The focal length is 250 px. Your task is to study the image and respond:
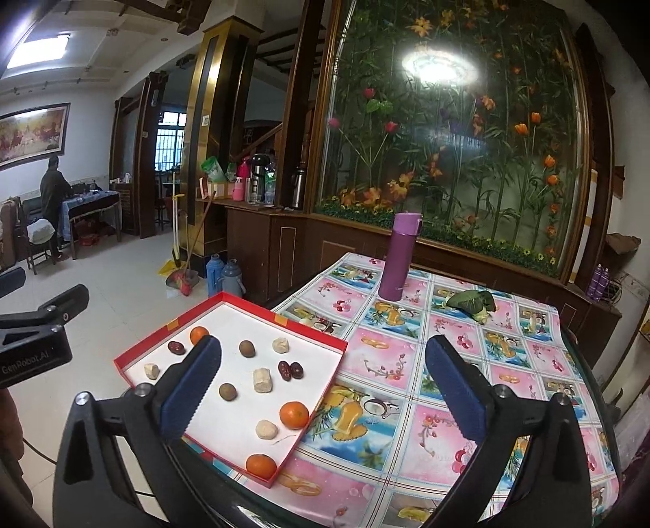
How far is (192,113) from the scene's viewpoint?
1.754 m

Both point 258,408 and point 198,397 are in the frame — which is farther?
point 258,408

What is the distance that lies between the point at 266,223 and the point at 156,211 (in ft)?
9.978

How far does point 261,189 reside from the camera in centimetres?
182.7

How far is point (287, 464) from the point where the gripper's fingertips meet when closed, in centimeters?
20.0

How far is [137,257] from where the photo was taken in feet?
7.716

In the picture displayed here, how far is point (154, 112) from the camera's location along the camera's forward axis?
2420mm

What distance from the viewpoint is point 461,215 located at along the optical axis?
1300 millimetres

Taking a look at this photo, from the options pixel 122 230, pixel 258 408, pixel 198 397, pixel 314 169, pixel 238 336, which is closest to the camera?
pixel 198 397

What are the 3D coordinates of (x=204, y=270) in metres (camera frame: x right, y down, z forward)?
(-1.074, 0.028, 2.116)

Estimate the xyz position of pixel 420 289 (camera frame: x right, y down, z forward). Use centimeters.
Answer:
(27.8, 6.1, 66.8)

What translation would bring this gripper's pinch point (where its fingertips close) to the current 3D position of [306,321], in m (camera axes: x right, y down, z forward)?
(-0.031, 0.068, 0.349)

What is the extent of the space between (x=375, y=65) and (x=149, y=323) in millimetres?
2306

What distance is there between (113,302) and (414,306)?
85.65 inches

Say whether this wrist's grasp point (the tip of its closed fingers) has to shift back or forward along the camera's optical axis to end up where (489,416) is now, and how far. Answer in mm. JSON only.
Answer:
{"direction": "back", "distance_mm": 75}

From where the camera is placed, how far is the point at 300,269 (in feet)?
5.828

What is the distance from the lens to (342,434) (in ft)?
0.843

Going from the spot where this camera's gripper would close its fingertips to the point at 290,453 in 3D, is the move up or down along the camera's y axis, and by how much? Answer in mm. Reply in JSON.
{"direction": "down", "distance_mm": 165}

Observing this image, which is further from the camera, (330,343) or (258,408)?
(330,343)

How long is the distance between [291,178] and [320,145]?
333mm

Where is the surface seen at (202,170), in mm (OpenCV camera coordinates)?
(-1019, -828, 1840)

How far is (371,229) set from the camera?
4.782ft

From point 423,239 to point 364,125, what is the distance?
2.606 feet

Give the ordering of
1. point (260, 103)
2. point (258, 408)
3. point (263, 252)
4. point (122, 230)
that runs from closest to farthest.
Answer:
1. point (258, 408)
2. point (263, 252)
3. point (122, 230)
4. point (260, 103)

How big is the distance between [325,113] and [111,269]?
2.586 meters

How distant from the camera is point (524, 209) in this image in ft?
3.635

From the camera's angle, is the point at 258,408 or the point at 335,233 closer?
the point at 258,408
